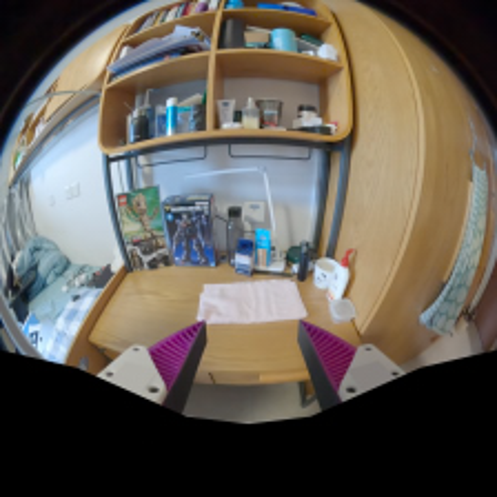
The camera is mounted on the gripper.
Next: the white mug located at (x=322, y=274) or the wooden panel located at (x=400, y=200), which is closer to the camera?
wooden panel
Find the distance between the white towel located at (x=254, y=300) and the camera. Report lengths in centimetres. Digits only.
65.6
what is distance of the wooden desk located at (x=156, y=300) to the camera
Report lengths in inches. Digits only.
25.5
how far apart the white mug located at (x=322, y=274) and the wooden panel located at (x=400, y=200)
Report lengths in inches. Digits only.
15.7
